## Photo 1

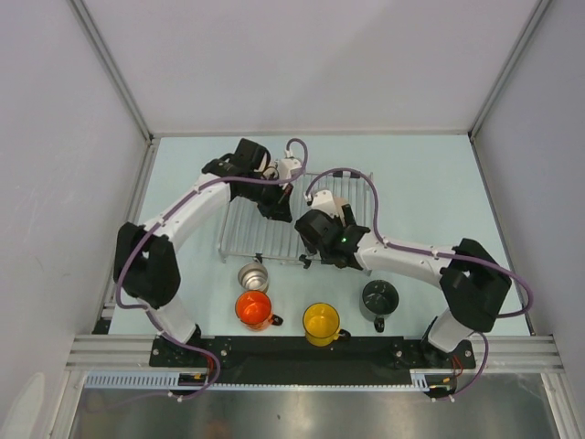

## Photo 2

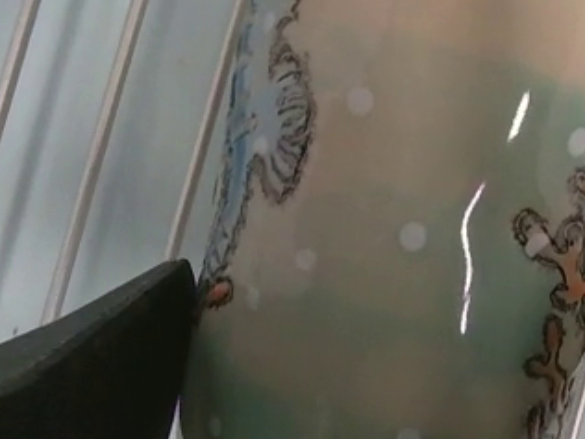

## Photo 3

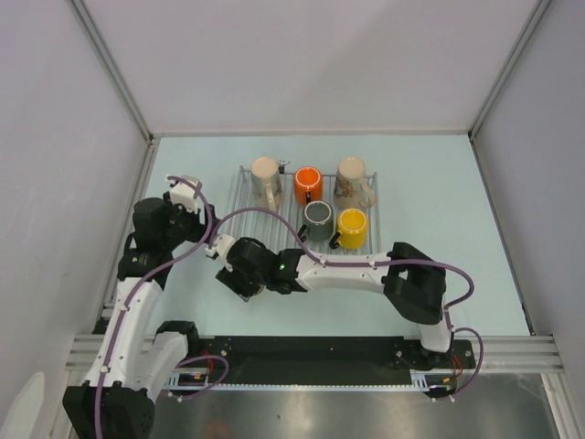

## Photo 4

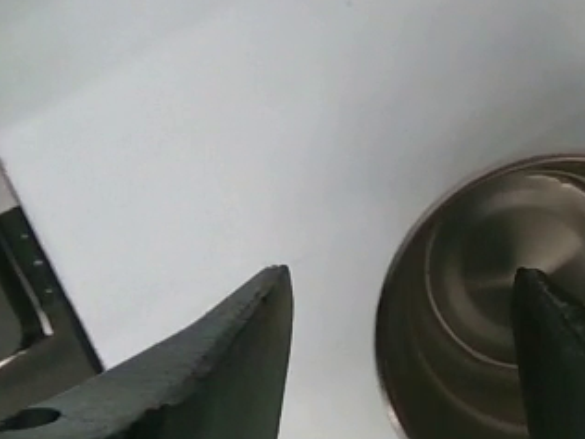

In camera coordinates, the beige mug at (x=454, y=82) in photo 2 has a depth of 10.3cm.
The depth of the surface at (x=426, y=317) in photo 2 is 11.1cm.
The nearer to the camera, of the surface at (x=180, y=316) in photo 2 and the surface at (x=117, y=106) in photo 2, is the surface at (x=180, y=316) in photo 2.
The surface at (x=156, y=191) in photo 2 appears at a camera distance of 22.9cm.
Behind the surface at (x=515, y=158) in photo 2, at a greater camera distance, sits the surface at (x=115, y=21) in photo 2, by 12.0cm.
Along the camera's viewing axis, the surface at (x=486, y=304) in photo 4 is 22.0cm out.
